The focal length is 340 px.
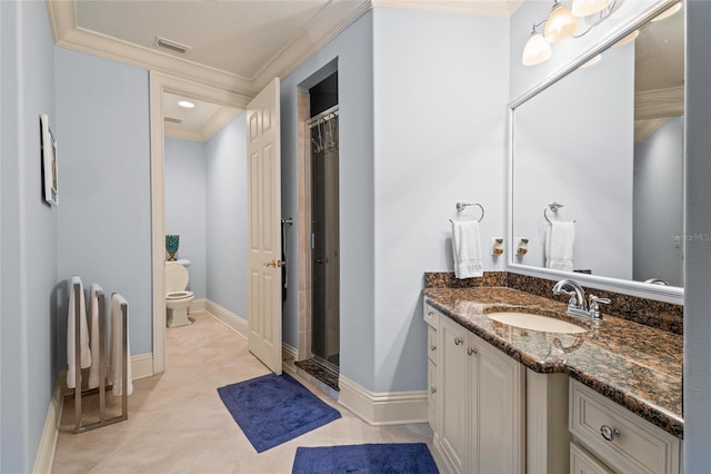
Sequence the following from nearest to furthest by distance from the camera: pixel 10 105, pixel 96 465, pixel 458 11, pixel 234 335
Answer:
1. pixel 10 105
2. pixel 96 465
3. pixel 458 11
4. pixel 234 335

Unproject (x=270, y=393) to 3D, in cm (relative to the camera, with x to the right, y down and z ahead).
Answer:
(-61, 112, 246)

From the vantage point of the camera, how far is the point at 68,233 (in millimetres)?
2465

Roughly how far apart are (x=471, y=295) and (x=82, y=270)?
272 cm

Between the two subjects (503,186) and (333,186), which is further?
(333,186)

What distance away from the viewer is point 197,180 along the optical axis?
15.8 feet

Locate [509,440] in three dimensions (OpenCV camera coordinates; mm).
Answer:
(489, 644, 1085)

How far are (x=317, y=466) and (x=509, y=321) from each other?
3.85 ft

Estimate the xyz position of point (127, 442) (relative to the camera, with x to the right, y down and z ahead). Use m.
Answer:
(-1.26, 1.13, 1.88)

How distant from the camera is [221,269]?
4.38m

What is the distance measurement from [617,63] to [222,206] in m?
4.00

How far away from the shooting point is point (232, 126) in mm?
4031

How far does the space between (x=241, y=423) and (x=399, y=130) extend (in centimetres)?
200

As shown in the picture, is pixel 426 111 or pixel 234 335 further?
pixel 234 335

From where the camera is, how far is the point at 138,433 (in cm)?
196

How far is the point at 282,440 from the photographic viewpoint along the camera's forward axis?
6.26 ft

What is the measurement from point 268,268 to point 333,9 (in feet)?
6.40

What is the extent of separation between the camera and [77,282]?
83.4 inches

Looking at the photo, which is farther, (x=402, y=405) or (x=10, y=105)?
(x=402, y=405)

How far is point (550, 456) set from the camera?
3.06 feet

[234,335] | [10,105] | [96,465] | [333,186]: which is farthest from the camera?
[234,335]

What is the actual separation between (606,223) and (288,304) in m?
2.38

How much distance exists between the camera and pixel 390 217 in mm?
2029
